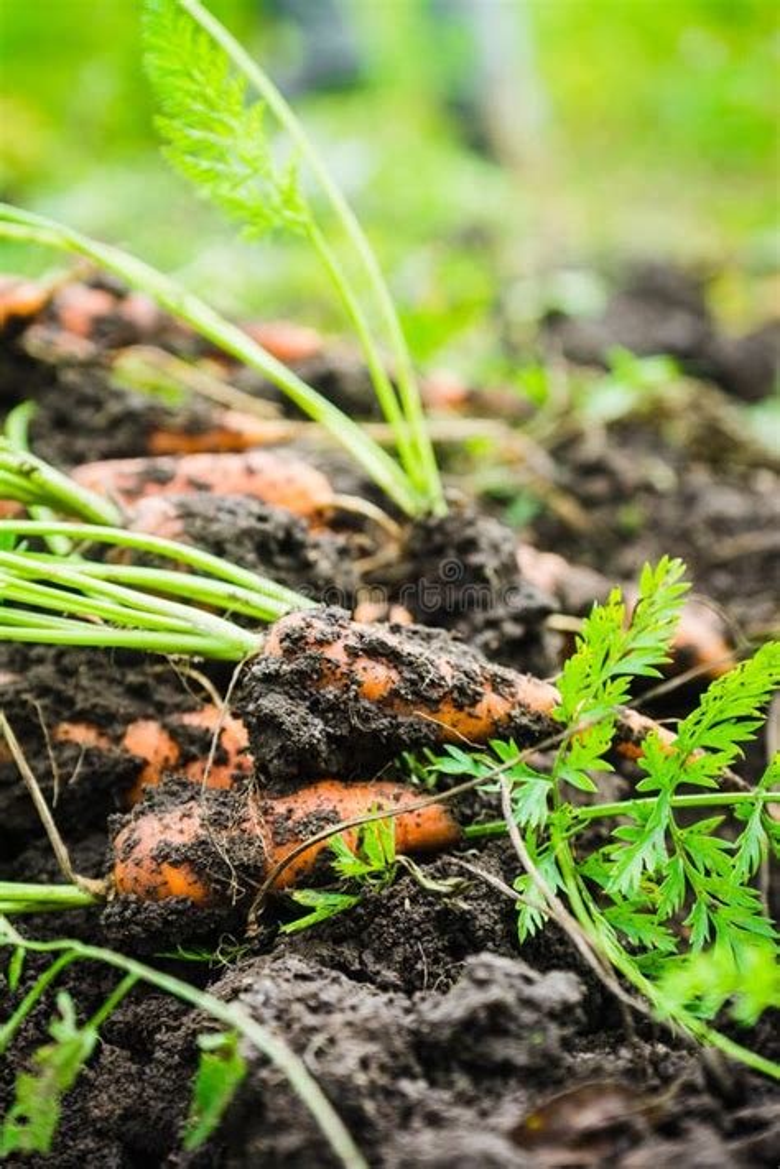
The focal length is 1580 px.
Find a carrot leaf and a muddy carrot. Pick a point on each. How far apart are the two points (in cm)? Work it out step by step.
Carrot leaf: at (213, 1085), depth ≈ 46.6 cm
Muddy carrot: at (390, 697), depth ≈ 57.6 cm
Difference across the image ≈ 11.8 cm
Depth difference = 57.6 − 46.6 = 11.0 cm
Straight-line distance = √(difference across the image² + depth difference²) = √(11.8² + 11.0²) = 16.1 cm
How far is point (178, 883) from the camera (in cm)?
55.8
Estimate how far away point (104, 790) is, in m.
0.62
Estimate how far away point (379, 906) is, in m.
0.55
